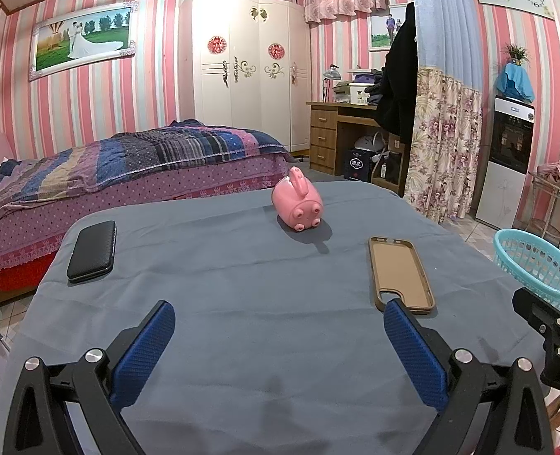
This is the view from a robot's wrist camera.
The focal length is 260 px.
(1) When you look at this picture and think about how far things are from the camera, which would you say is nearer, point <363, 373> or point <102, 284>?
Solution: point <363, 373>
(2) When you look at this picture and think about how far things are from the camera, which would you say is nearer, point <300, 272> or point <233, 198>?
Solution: point <300, 272>
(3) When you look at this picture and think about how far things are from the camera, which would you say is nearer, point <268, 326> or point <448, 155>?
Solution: point <268, 326>
